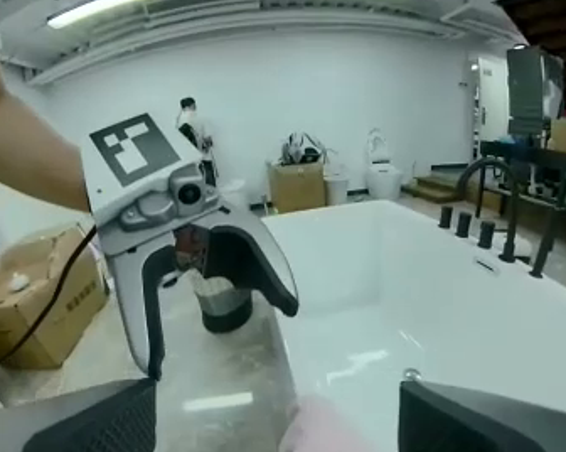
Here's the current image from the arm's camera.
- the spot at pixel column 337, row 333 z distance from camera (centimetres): 107.8
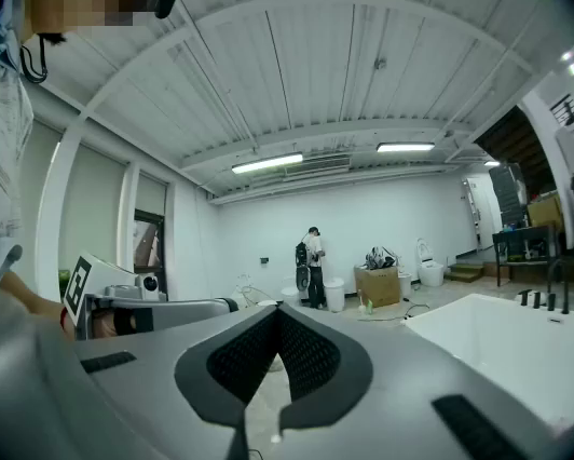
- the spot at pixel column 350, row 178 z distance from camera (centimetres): 325.6
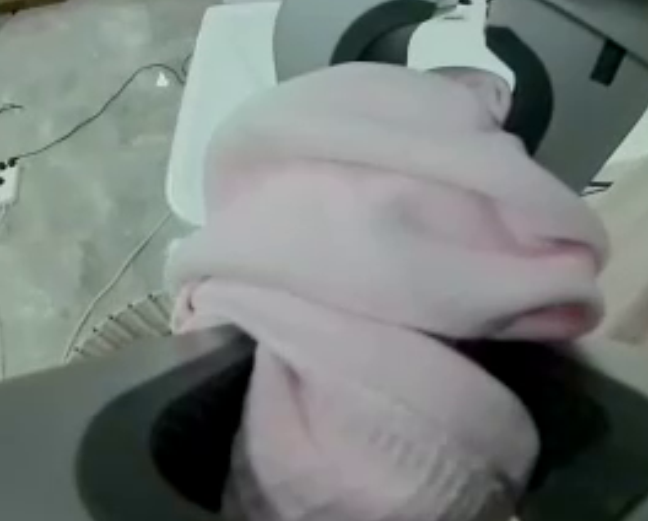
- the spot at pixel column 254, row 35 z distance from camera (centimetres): 91.5
